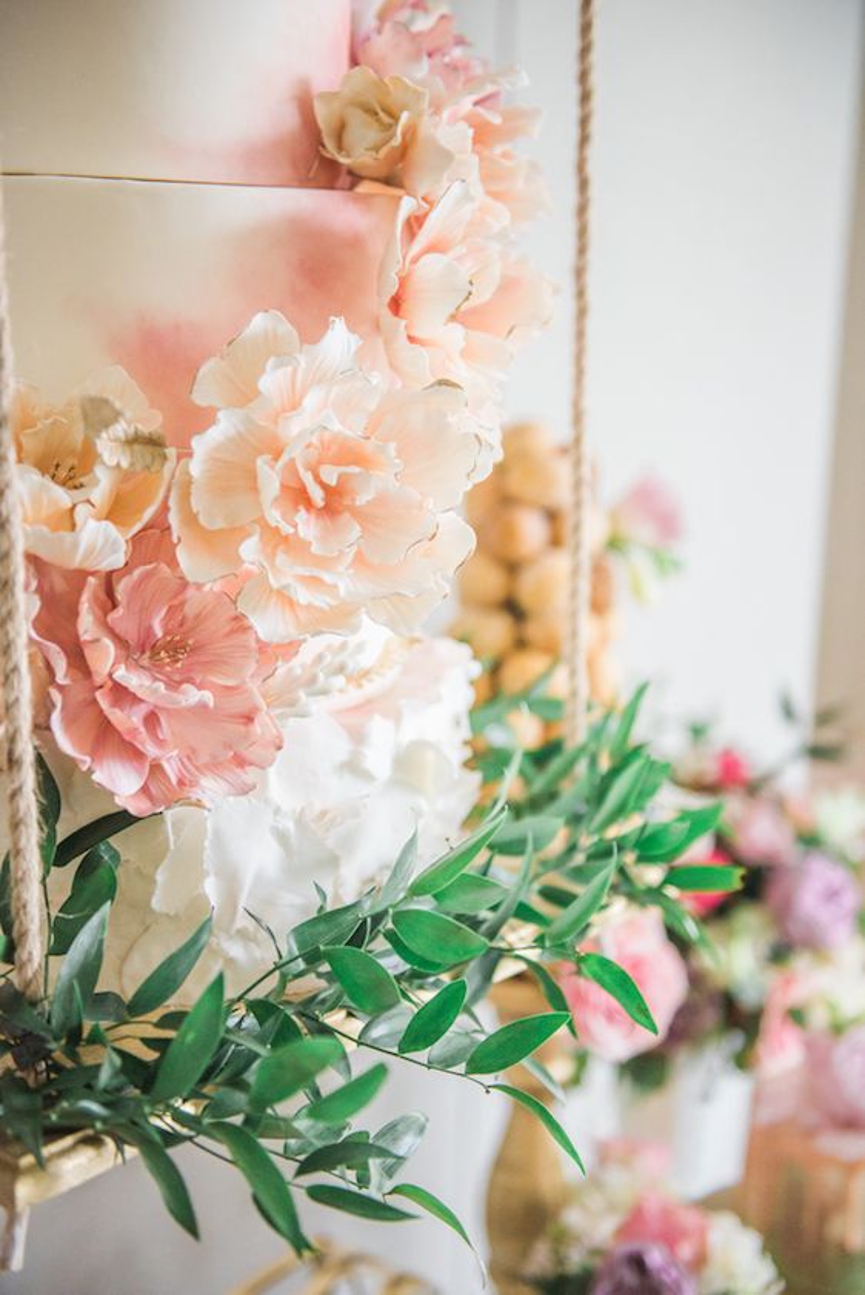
Query: The peach peony bloom @ (322, 485) width? Reply in plain English.
Result: 0.112m wide.
Query: Is the pink sugar flower @ (153, 682)'s width under 0.044m? True or false?
Result: false
Query: Please estimate how far the flower arrangement @ (768, 906) lies from the peach peony bloom @ (322, 485). Reply in plain English.
Result: The distance is about 0.713m.
Query: Estimate the true distance between the pink sugar flower @ (153, 682) and the sugar flower @ (300, 815). Reply in plain English.
Result: Close to 0.082m.
Query: How big is the sugar flower @ (300, 815) along its longest side? Reply in plain English.
Result: Maybe 0.170m.
